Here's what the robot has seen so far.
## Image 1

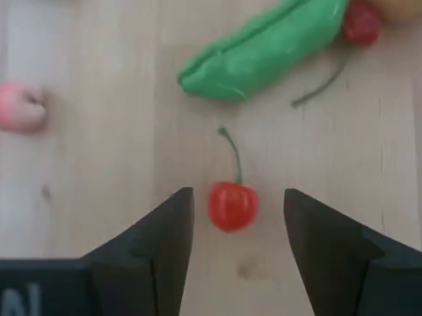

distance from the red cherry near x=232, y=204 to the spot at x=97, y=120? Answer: Looks like 94 mm.
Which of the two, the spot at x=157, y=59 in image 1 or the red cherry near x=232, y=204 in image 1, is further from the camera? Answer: the spot at x=157, y=59 in image 1
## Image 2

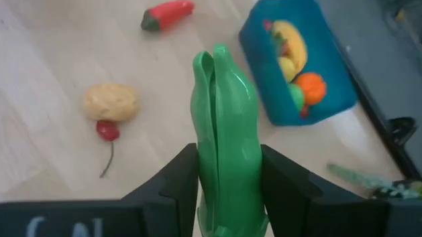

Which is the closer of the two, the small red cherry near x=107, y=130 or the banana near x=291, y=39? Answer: That would be the small red cherry.
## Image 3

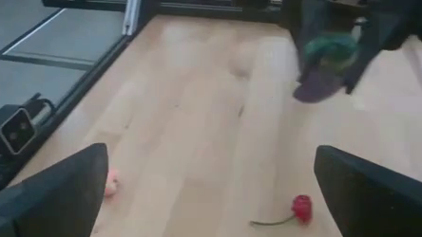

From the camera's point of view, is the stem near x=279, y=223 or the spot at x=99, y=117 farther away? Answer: The spot at x=99, y=117, it's more distant.
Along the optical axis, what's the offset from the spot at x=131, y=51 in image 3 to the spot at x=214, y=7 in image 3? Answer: About 98 mm.
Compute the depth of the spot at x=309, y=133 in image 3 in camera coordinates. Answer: Approximately 393 mm.
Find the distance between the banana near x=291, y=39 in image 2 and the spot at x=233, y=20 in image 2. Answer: Estimated: 99 mm.
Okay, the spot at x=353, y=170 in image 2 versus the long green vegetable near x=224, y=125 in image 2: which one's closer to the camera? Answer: That would be the long green vegetable near x=224, y=125 in image 2.
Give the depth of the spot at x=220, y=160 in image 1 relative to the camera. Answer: 158 mm.
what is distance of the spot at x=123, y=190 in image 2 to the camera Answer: Depth: 247 mm.
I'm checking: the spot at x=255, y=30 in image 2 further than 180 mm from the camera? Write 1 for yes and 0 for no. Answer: 1
